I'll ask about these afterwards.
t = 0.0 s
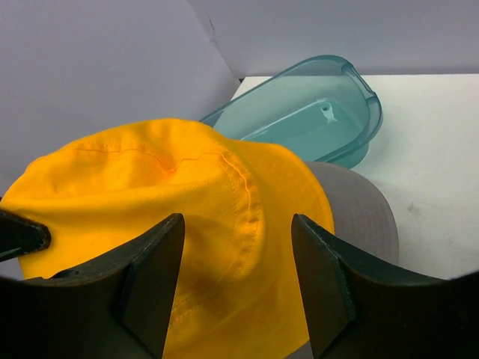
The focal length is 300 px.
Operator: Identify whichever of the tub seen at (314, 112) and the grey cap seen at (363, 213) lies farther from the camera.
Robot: tub
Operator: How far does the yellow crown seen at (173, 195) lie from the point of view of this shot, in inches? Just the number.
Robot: 6.1
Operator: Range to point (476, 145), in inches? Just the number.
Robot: 16.0
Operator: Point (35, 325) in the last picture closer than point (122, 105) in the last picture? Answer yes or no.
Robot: Yes
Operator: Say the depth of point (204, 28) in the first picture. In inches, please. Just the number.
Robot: 28.1
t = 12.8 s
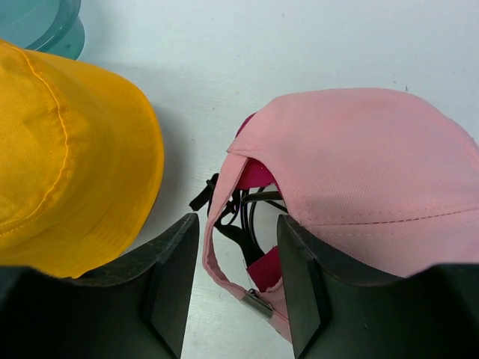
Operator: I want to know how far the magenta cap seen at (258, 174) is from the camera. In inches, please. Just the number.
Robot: 7.1
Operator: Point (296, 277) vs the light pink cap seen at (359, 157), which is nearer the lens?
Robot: point (296, 277)
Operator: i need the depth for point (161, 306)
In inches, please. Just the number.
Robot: 3.3
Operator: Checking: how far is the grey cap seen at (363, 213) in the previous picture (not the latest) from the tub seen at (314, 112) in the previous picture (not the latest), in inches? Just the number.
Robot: 13.7
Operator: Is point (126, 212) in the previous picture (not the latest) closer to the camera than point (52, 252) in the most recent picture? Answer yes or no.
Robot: Yes
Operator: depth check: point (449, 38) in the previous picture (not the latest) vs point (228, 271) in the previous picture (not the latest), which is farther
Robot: point (449, 38) in the previous picture (not the latest)
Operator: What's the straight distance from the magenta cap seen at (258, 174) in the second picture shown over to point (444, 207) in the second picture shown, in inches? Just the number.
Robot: 3.8
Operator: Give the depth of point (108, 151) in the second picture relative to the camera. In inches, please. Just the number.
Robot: 9.0
